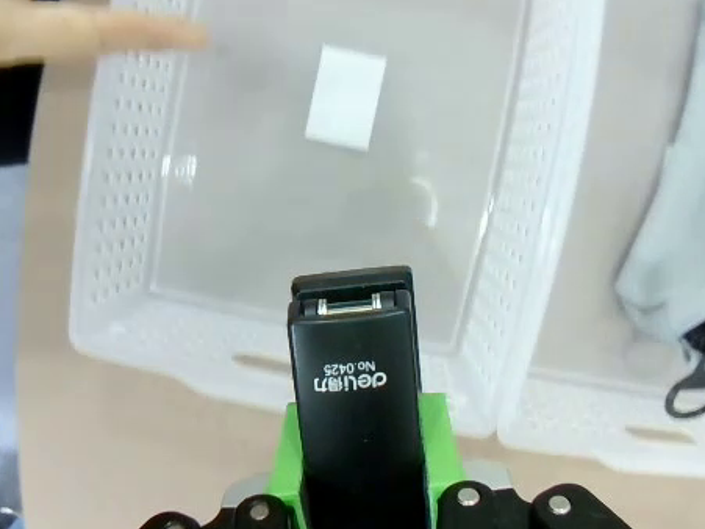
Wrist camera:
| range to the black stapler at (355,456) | 12.2 centimetres |
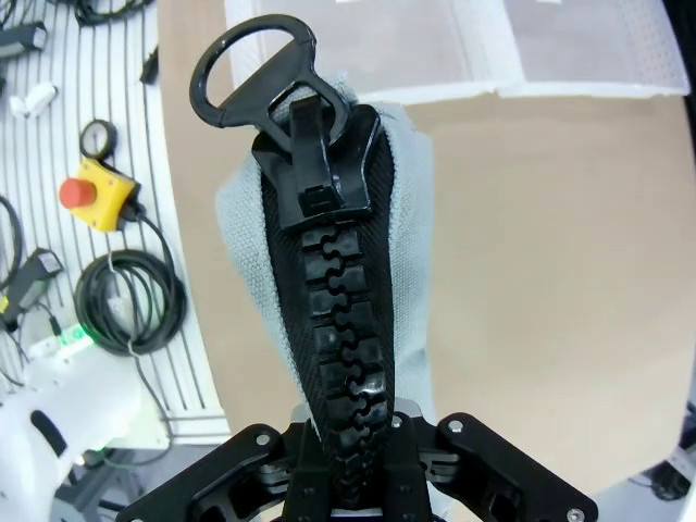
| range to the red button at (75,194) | 38.0 centimetres |
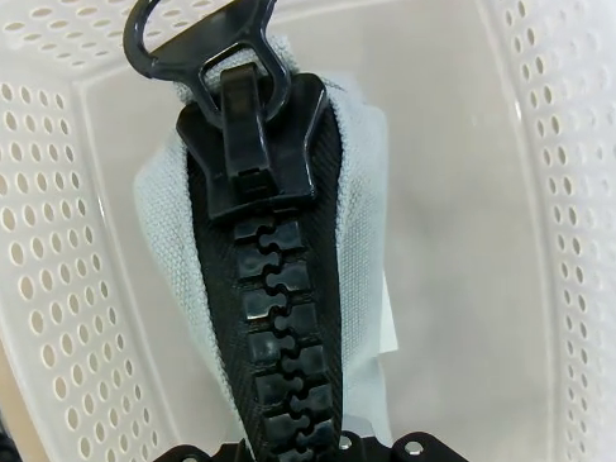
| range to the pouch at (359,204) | 9.7 centimetres |
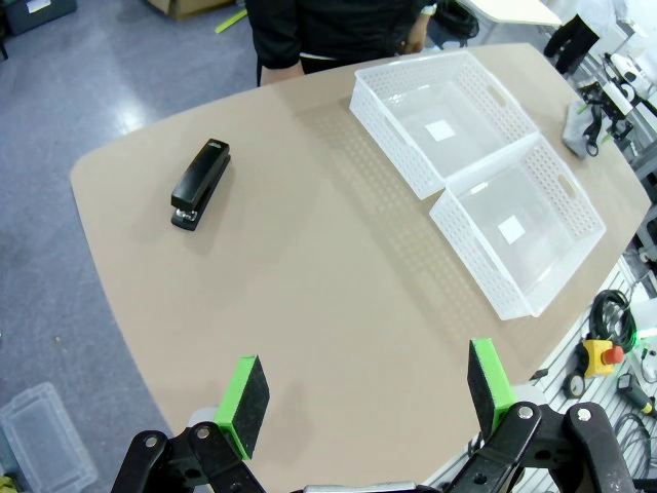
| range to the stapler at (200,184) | 40.7 centimetres |
